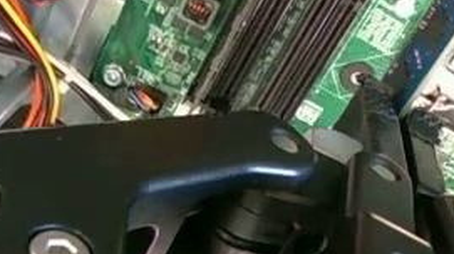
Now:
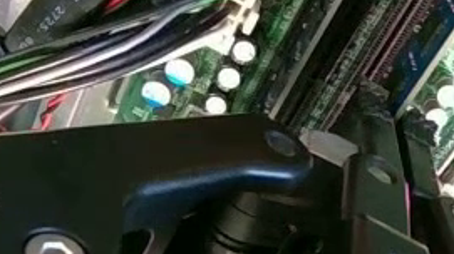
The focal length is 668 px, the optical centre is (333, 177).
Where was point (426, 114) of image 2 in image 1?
[396, 6]
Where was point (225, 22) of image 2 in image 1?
out of view
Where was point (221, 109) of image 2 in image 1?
out of view
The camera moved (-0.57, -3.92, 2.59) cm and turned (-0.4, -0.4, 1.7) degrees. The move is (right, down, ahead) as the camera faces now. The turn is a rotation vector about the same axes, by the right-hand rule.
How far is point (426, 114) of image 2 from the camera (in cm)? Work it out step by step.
In image 1: (396, 6)
Lens distortion: small
Corrected for the turn = (396, 6) rotated by (0.4, 0.4, -1.7) degrees = (396, -1)
Parallax in y = -1 - 114 = -115 px
Pixels from centre = -1 - 177 = -178 px
Depth = (focal length * move down - pixels from centre * move ahead) / parallax = (668 * (-3.92) - (-178) * 2.59) / (-115) = (-2618.56 - (-461.02)) / (-115) = -2157.54 / (-115) = 18.8 cm
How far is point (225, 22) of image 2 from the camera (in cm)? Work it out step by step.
In image 1: out of view, so can't triangulate
Estimated depth: about 14.8 cm
